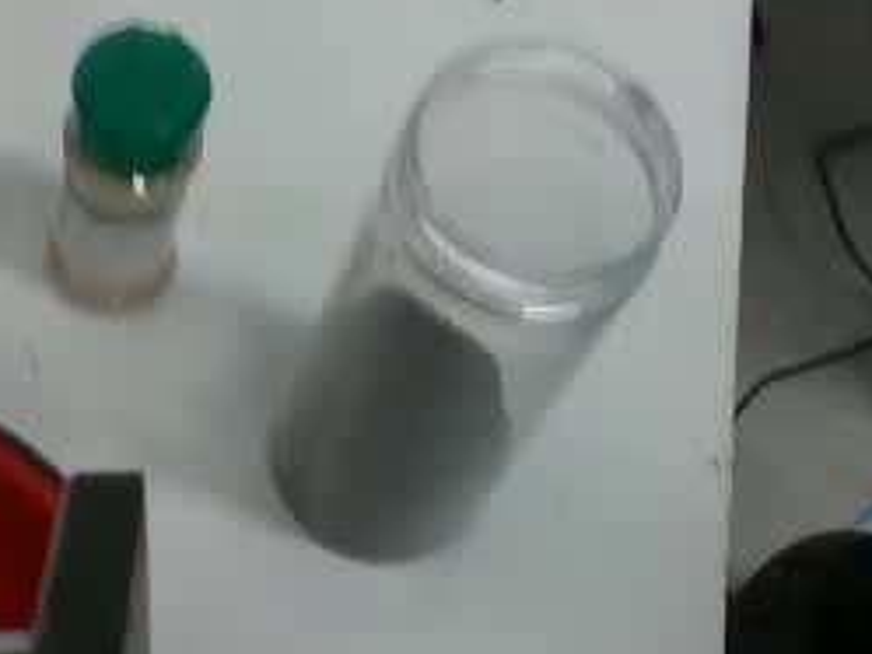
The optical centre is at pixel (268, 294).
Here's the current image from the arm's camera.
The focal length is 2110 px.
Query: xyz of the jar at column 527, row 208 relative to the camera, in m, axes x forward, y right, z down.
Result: [0.463, 0.057, -0.019]
